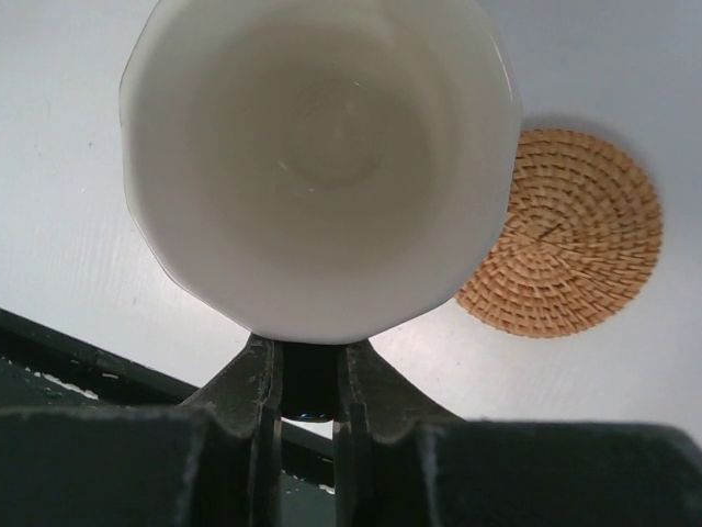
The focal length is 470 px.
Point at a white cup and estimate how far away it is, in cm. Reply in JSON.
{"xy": [323, 112], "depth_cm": 11.3}
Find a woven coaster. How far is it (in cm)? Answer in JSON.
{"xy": [565, 269], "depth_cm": 22.0}
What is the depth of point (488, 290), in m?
0.231
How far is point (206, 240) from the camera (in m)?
0.103
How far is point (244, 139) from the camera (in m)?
0.108
